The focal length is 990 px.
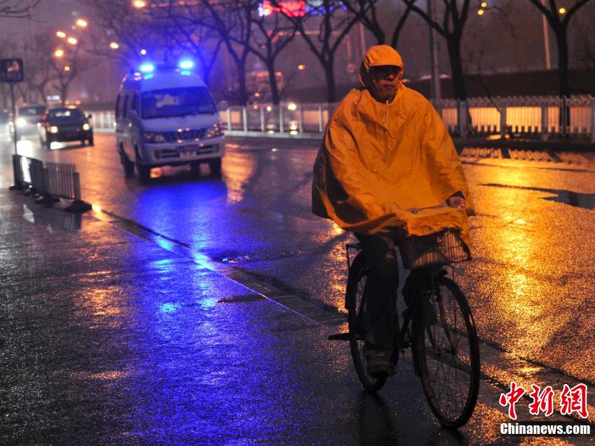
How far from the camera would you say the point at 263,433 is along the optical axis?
517 cm

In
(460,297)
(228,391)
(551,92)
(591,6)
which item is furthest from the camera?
(591,6)

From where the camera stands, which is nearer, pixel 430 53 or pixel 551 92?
pixel 430 53

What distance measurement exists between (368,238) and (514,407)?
47.2 inches

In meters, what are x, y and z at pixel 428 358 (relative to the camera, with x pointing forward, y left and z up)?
(5.30, -0.70, -0.73)

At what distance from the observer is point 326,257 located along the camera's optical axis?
10.9m

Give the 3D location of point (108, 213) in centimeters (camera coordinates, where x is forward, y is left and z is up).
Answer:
(1664, 318, 16)

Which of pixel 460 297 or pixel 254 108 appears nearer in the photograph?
pixel 460 297

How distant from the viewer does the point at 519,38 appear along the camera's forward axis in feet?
218

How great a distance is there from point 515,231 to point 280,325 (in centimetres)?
491

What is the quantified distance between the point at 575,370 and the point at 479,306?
1.94 meters

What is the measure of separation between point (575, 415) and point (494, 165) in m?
16.7

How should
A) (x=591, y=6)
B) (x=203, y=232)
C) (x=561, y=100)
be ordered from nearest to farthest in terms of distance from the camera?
(x=203, y=232) < (x=561, y=100) < (x=591, y=6)

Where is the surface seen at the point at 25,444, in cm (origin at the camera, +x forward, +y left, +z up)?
(522, 144, -117)

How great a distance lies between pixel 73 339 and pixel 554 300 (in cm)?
384

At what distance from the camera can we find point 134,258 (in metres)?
11.5

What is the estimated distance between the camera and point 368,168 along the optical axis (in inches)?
211

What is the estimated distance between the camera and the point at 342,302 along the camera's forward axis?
27.7 ft

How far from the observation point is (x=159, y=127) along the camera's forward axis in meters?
22.7

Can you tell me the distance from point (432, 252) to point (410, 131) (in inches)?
29.0

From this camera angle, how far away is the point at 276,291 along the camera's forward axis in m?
9.15

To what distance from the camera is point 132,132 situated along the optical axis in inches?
929

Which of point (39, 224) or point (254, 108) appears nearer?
point (39, 224)
